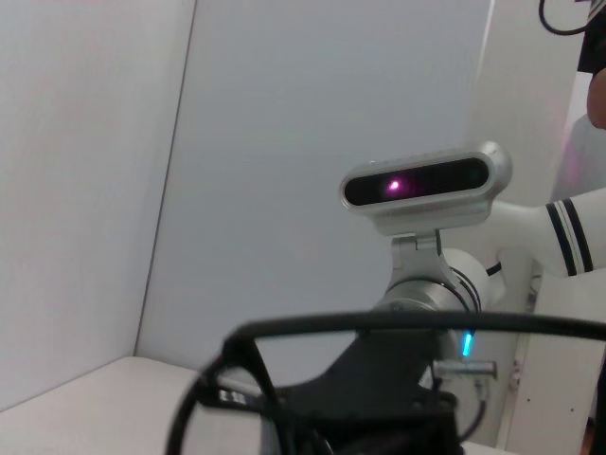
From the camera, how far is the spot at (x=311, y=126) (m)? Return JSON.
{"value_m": 0.766}
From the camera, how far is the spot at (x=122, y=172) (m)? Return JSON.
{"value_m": 0.705}
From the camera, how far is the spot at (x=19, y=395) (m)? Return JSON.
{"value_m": 0.595}
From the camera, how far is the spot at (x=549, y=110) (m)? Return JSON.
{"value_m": 1.698}
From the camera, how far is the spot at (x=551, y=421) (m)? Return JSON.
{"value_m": 1.730}
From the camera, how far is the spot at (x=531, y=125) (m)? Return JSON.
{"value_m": 1.613}
